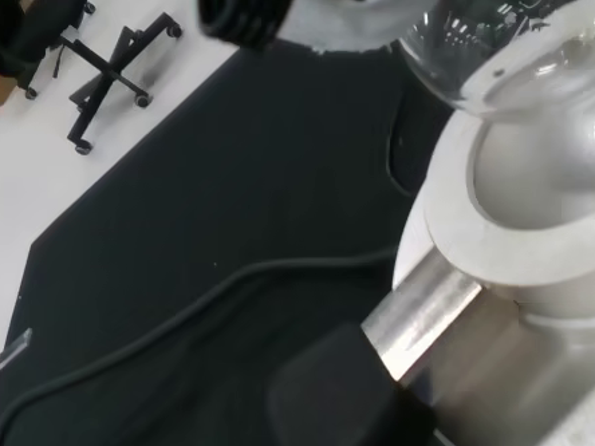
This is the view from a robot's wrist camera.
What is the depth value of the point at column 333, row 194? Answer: It's 46.1 cm away.
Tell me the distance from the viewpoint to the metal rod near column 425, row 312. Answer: Estimated at 18.3 cm.
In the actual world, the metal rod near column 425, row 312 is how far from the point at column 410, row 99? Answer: 29.2 cm or so.
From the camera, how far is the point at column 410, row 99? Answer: That's 45.8 cm.
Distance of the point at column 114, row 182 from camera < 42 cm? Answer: No
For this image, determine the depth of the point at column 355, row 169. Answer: It's 45.9 cm away.
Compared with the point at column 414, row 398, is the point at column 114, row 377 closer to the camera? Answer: No
